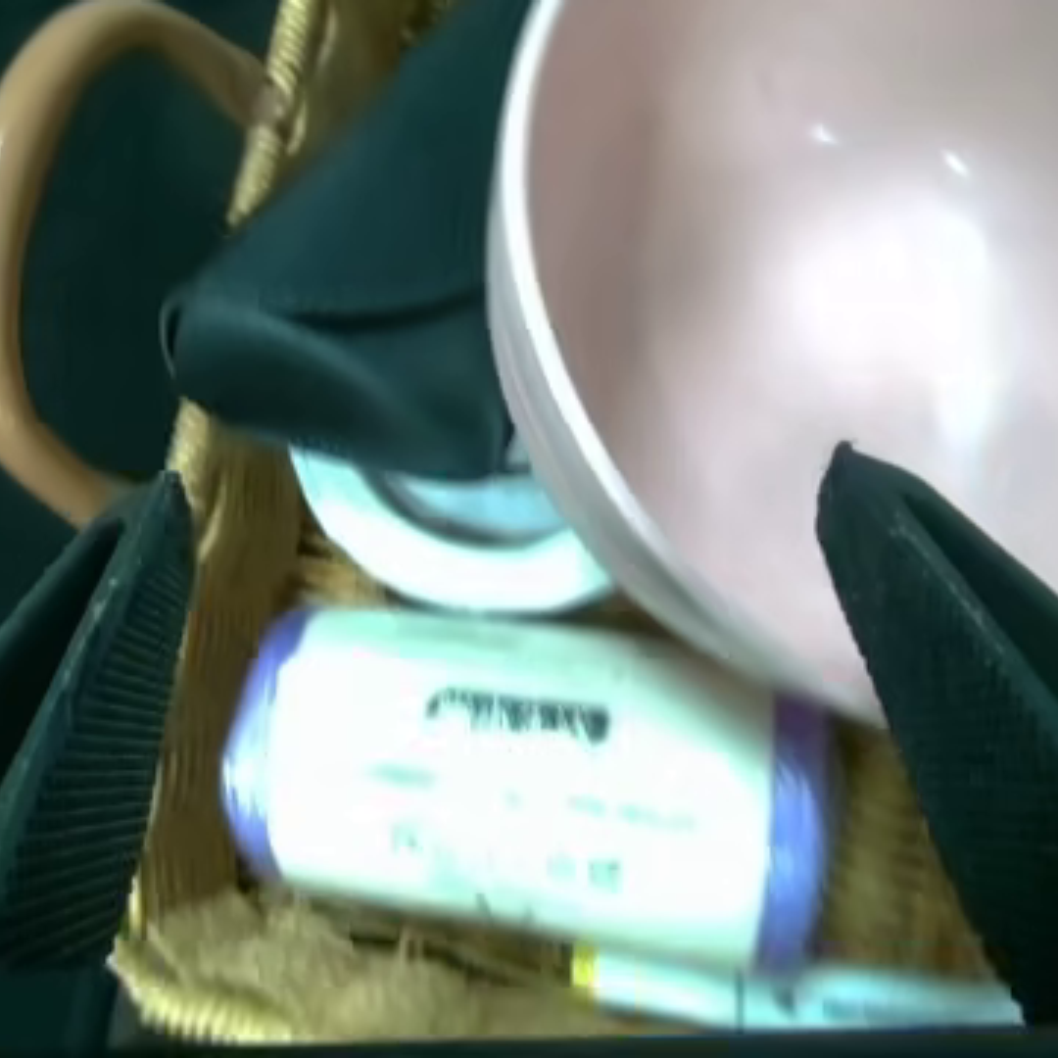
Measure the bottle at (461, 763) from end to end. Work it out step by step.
Actual span ≈ 11.3 cm
Edge pixels: (236, 723), (826, 829)
Span in pixels = sqrt((826 - 236)^2 + (829 - 723)^2) = 599 px
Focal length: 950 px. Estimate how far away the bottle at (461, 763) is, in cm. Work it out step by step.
Depth = focal length * actual span / span in pixels = 950 * 11.3 / 599 = 17.9 cm
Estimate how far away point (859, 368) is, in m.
0.190
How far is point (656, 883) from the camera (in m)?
0.171
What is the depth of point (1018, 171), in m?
0.182
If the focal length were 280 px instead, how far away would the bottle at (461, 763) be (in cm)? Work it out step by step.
Depth = focal length * actual span / span in pixels = 280 * 11.3 / 599 = 5.3 cm
